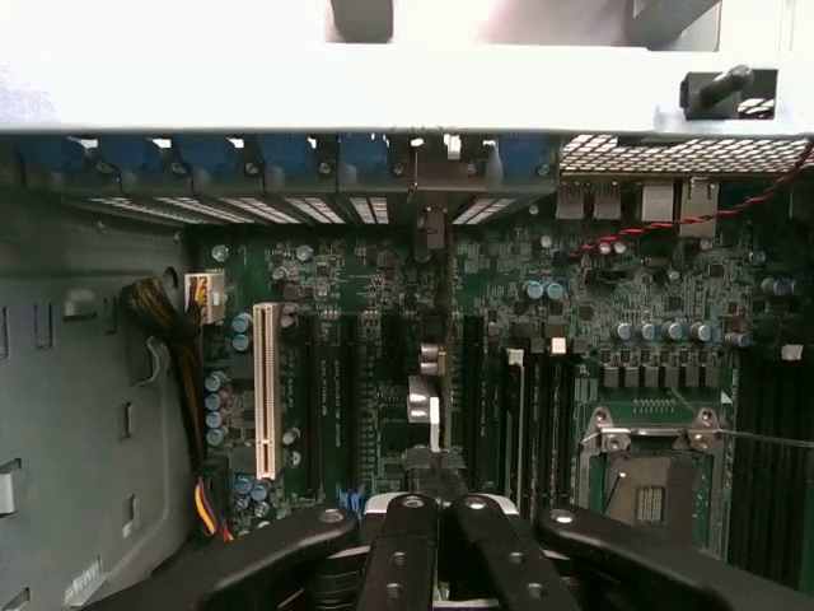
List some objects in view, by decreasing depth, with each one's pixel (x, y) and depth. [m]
- green motherboard: [608, 379], 0.250 m
- beige expansion slot: [266, 316], 0.238 m
- black cable bundle: [145, 302], 0.182 m
- blue plastic clip: [43, 152], 0.131 m
- blue plastic clip: [520, 155], 0.130 m
- blue plastic clip: [368, 153], 0.128 m
- blue plastic clip: [215, 155], 0.128 m
- blue plastic clip: [293, 154], 0.128 m
- blue plastic clip: [132, 154], 0.128 m

